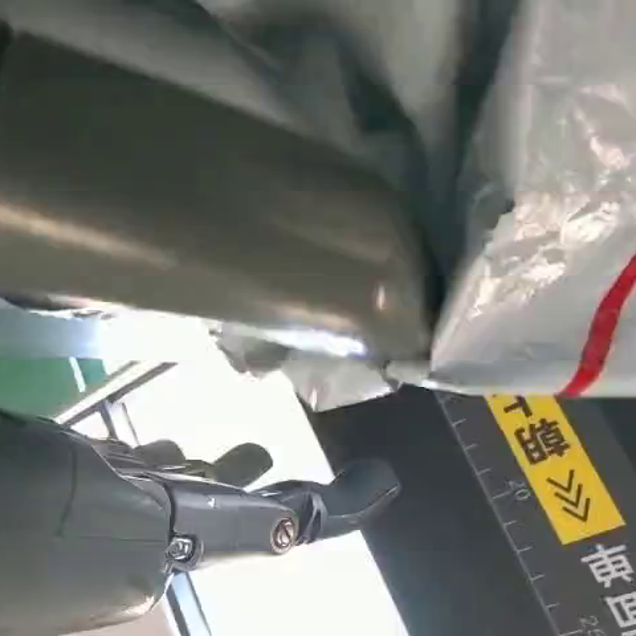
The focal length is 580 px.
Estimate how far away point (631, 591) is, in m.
0.199
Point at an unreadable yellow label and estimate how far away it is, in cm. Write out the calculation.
Location: (539, 433)
Edge pixels: (526, 476), (582, 446)
Size in the image = √((582 - 526)² + (476 - 446)²) = 64 px
True size ≈ 2.3 cm
Depth = focal length × true size / size in the image = 580 × 2.3 / 64 = 20.8 cm
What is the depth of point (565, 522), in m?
0.209
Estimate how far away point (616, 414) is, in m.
0.207
